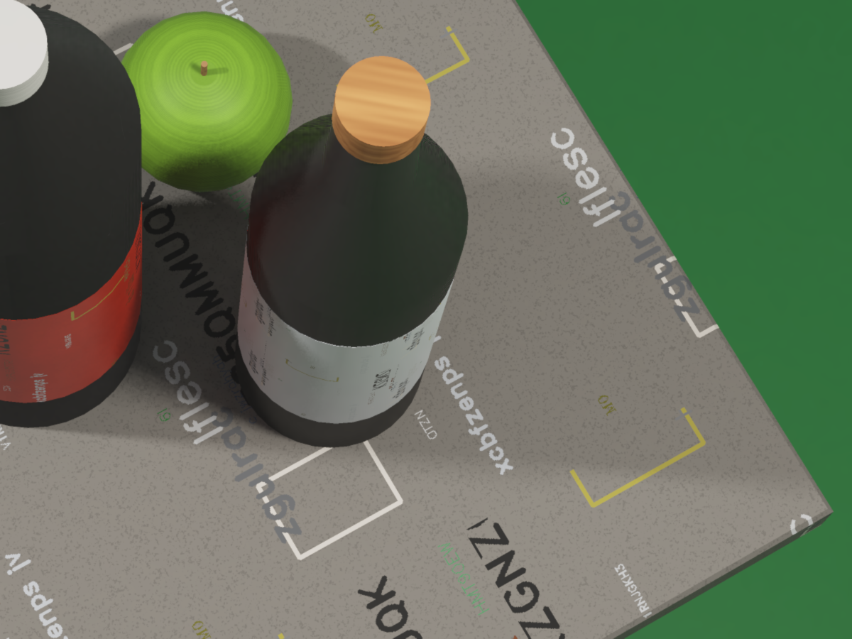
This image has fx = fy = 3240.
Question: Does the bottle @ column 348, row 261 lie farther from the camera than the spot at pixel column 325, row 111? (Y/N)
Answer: N

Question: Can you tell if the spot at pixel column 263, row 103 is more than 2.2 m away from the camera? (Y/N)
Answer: N

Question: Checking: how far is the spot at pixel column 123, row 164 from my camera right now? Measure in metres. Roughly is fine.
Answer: 1.1 m

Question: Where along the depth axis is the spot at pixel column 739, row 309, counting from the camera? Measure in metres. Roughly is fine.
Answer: 2.1 m

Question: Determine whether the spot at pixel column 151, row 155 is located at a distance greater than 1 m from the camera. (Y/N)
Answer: Y

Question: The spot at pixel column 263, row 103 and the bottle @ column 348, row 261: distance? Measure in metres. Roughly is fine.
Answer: 0.2 m

